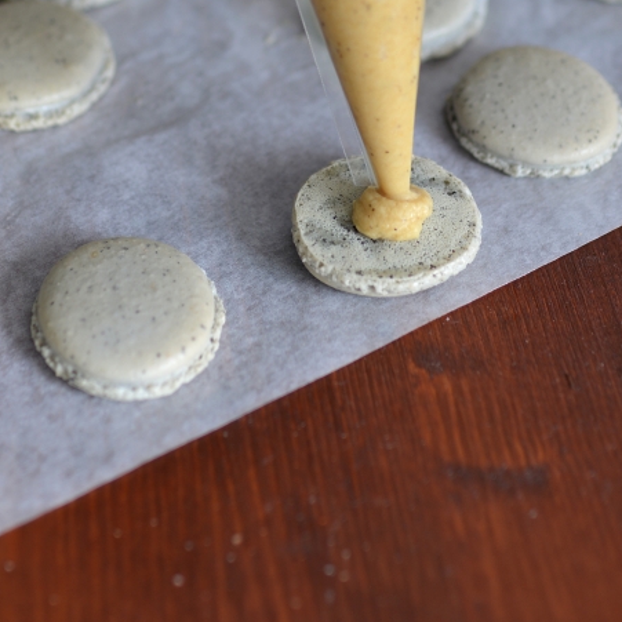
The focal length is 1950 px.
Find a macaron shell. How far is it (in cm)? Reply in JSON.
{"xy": [127, 319], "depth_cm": 40.6}
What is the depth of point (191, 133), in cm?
45.9
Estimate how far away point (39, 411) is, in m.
0.395
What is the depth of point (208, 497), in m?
0.379
